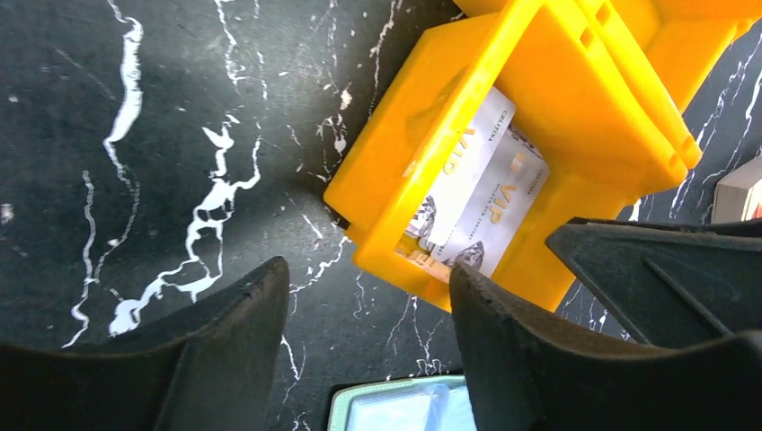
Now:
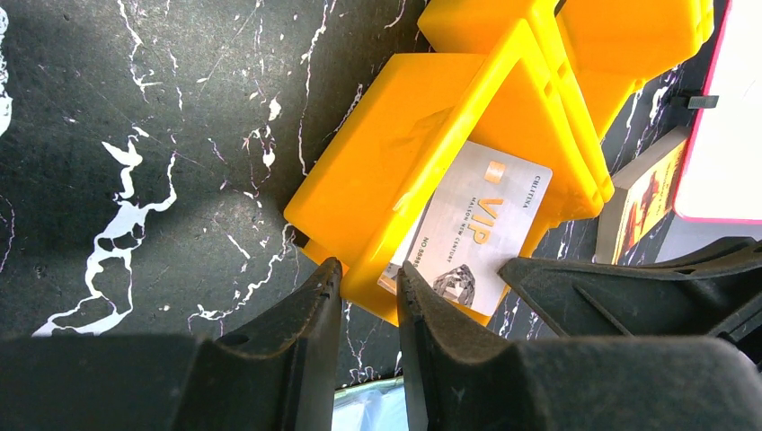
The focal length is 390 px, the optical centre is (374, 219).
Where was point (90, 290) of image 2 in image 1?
[189, 254]
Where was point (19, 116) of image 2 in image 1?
[145, 106]
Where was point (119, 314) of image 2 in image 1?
[211, 278]
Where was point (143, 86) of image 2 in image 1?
[235, 80]
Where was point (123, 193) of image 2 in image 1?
[217, 171]
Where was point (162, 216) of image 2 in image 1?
[247, 194]
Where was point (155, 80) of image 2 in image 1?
[245, 74]
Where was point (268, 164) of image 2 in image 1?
[339, 150]
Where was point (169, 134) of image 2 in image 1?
[255, 121]
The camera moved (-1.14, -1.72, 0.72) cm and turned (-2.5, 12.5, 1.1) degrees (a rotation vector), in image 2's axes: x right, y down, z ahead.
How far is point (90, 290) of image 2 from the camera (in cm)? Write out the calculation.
In image 1: (189, 254)
Lens distortion: small
Without the rotation = (189, 254) rotated by (2.5, -12.5, -1.1) degrees = (72, 246)
Shift in y = 246 - 290 = -44 px
Pixels from centre = 246 - 219 = 27 px
Depth = (focal length × move down - pixels from centre × move ahead) / shift = (390 × (-1.72) - 27 × 0.72) / (-44) = (-670.8 - 19.44) / (-44) = -690.24 / (-44) = 15.7 cm
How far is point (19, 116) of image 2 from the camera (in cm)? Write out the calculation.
In image 1: (145, 106)
Lens distortion: small
Without the rotation = (145, 106) rotated by (2.5, -12.5, -1.1) degrees = (3, 71)
Shift in y = 71 - 116 = -45 px
Pixels from centre = 71 - 219 = -148 px
Depth = (focal length × move down - pixels from centre × move ahead) / shift = (390 × (-1.72) - (-148) × 0.72) / (-45) = (-670.8 - (-106.56)) / (-45) = -564.24 / (-45) = 12.5 cm
